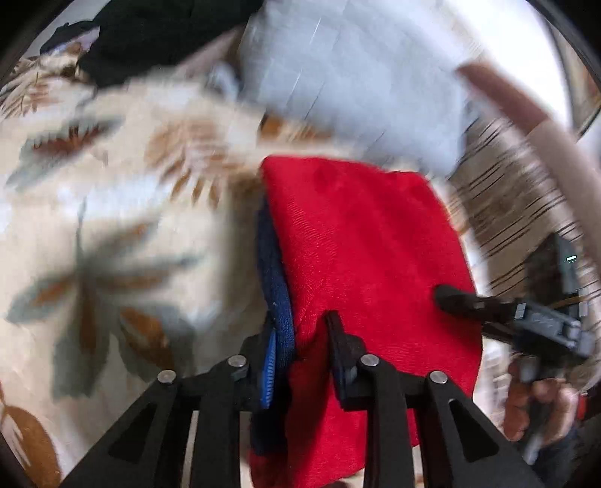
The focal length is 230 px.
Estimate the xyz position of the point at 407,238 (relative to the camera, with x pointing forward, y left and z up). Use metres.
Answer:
(0.167, -0.085, 0.016)

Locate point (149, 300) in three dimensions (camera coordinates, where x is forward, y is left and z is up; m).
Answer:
(0.128, 0.099, -0.028)

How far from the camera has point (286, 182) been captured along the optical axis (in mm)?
152

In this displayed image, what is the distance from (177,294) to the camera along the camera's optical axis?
14.0 cm

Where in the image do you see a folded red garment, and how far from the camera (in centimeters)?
[368,240], 15.3 centimeters

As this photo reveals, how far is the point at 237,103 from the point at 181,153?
0.406 feet

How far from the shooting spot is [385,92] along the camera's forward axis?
0.294m

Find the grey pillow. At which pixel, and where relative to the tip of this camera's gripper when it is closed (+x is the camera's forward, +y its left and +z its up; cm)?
[353,79], offset (13.2, -8.1, 30.3)

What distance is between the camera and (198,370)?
0.124 m

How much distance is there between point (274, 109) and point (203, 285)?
0.247 metres

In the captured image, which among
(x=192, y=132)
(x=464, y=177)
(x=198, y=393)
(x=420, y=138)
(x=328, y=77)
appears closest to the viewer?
(x=198, y=393)

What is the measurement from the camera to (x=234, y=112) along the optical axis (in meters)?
0.248

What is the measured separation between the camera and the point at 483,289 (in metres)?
0.350

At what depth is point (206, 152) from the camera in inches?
8.20

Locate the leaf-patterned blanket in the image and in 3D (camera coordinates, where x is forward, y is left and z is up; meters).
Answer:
(124, 210), at (0.141, 0.137, 0.037)

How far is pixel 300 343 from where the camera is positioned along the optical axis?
0.328ft

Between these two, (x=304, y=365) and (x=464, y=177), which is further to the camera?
(x=464, y=177)

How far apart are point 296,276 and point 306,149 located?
0.237 meters

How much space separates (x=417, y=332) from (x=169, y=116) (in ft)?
1.062

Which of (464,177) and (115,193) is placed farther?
(464,177)
